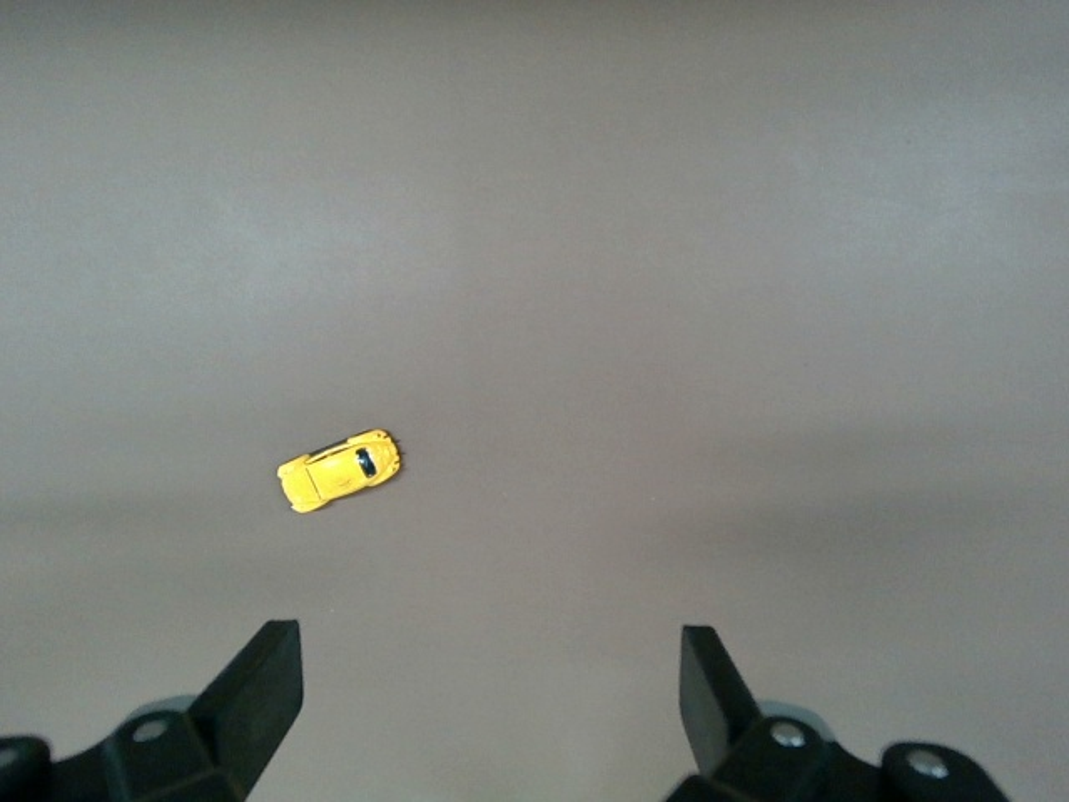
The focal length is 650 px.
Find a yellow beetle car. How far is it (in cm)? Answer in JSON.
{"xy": [358, 463], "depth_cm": 54.2}
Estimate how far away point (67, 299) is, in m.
0.560
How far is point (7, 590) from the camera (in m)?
0.602
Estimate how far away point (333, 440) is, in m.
0.573
